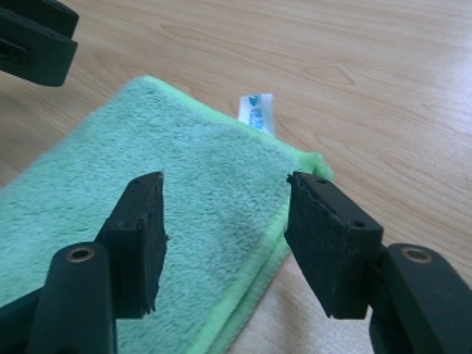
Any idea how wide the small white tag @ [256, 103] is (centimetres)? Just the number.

1.7

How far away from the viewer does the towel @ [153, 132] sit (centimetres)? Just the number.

17.1

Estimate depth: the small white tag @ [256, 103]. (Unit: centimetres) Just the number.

16.8

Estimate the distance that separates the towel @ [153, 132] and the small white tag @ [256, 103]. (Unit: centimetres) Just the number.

5.6

